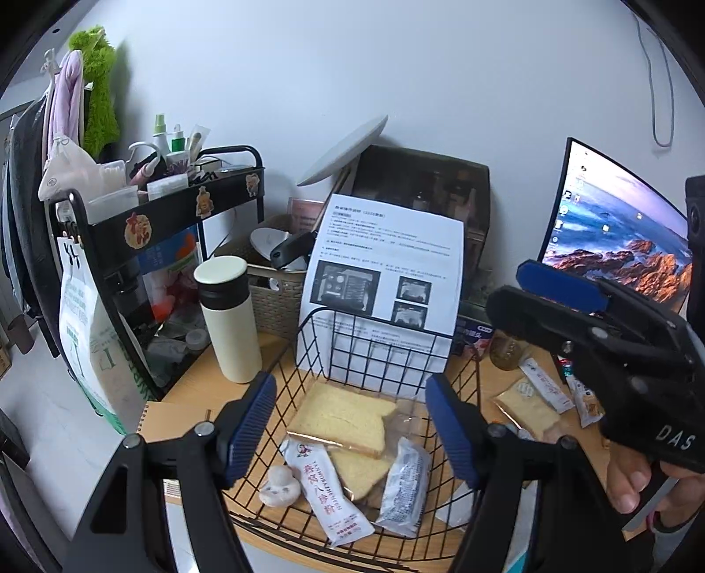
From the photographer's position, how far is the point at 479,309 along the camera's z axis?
1.452 feet

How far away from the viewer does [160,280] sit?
20.22 inches

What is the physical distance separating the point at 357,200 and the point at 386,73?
323mm

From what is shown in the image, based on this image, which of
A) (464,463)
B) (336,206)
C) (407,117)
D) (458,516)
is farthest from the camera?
(407,117)

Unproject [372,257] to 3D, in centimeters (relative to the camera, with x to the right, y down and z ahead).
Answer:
(3.4, -6.1, 37.7)

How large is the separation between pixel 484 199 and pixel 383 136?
0.250 m

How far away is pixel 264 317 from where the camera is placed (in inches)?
17.74

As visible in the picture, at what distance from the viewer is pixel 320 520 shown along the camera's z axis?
21.2cm

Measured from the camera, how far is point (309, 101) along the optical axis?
0.482 meters

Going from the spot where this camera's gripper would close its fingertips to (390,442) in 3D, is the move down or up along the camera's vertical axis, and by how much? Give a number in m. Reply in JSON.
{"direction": "down", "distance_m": 0.124}

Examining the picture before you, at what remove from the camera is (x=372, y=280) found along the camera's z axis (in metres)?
0.371

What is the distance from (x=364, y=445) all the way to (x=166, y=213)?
37.9 cm

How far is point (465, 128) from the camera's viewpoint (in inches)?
17.22

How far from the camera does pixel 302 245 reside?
40.2 cm

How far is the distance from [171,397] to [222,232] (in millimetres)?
538

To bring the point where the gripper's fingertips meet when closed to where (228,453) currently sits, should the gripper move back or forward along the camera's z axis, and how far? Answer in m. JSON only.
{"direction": "back", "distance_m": 0.067}

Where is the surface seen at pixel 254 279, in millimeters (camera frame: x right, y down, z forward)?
(-150, -33, 410)

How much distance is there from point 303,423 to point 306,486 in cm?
7.5

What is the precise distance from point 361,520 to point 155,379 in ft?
1.371

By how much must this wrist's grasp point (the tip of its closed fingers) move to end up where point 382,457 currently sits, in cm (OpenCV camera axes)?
(3.6, 13.5, 12.6)

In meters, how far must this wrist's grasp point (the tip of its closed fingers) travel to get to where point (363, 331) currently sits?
0.239

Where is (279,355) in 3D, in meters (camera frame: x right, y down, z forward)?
(-0.109, 0.085, 0.406)

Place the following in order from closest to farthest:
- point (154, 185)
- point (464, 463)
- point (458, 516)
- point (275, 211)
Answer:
point (464, 463) < point (458, 516) < point (154, 185) < point (275, 211)

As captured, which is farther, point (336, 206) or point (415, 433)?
point (336, 206)

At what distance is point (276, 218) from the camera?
589 mm

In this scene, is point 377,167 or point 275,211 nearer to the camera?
point 377,167

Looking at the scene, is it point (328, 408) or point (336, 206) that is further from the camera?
point (336, 206)
